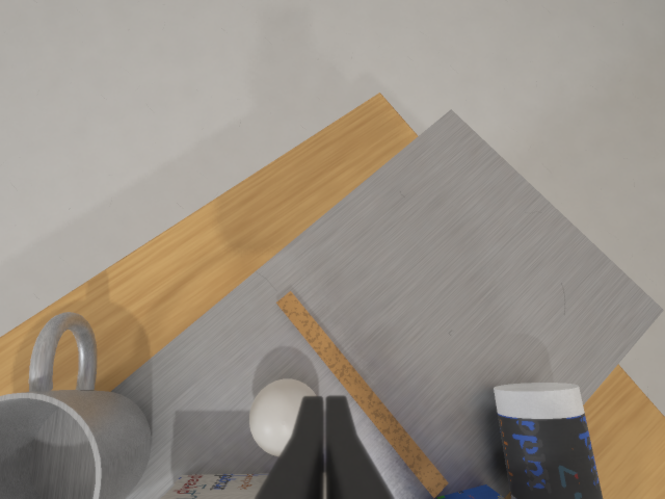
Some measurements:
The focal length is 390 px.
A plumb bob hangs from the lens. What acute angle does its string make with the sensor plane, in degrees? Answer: 75
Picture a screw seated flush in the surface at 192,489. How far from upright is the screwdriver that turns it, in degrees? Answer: 90
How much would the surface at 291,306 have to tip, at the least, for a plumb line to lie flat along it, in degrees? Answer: 90
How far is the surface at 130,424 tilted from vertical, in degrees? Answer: 5
